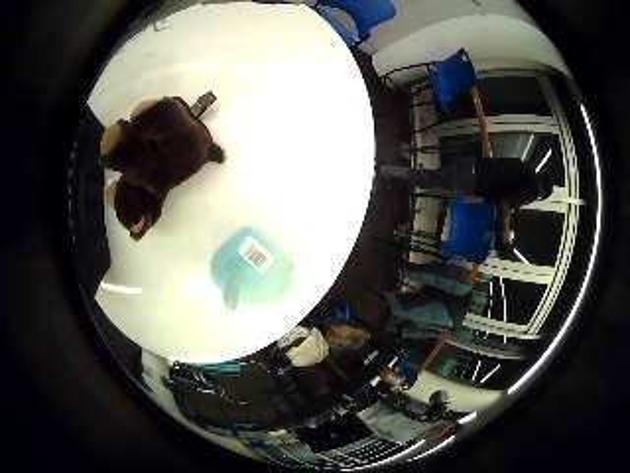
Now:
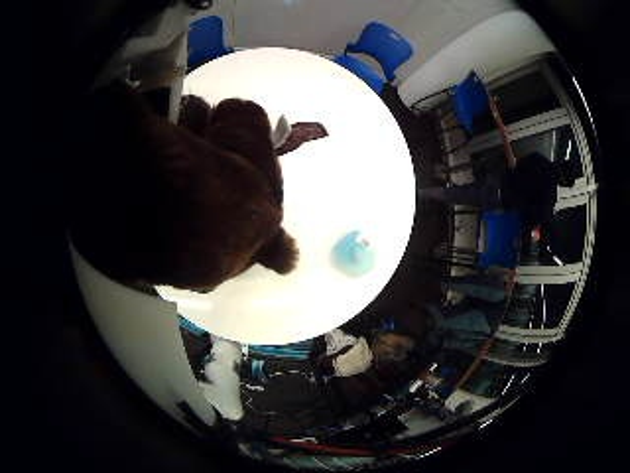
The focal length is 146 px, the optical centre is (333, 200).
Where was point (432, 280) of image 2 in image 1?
[389, 266]
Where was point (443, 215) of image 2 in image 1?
[405, 196]
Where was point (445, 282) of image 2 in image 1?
[404, 270]
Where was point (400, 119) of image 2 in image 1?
[370, 83]
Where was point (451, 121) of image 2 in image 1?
[425, 98]
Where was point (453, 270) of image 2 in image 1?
[413, 256]
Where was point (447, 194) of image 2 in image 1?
[411, 176]
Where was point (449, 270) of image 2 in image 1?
[408, 256]
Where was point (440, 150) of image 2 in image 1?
[408, 127]
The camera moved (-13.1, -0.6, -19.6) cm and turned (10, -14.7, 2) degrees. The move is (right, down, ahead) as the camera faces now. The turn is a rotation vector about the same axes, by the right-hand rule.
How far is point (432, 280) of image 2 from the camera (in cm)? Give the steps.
Same point in image 1: (389, 266)
Lens distortion: too large to triangulate
Depth by eye: about 158.5 cm
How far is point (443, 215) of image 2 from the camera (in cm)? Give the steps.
Same point in image 1: (405, 196)
Lens distortion: too large to triangulate
Depth by eye: about 179.7 cm
